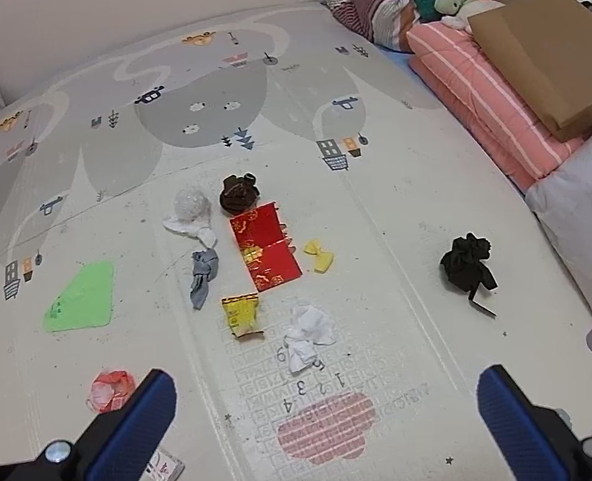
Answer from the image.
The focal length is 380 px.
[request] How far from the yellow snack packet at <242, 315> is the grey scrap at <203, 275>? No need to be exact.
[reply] About 11 cm.
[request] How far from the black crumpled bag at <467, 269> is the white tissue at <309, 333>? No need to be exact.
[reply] About 31 cm.
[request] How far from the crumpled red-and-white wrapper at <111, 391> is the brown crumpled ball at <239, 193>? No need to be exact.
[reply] About 43 cm.
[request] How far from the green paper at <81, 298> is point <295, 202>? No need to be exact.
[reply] About 49 cm.
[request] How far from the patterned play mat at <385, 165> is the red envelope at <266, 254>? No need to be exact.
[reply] About 34 cm.
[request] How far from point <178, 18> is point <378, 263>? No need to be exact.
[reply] About 129 cm.
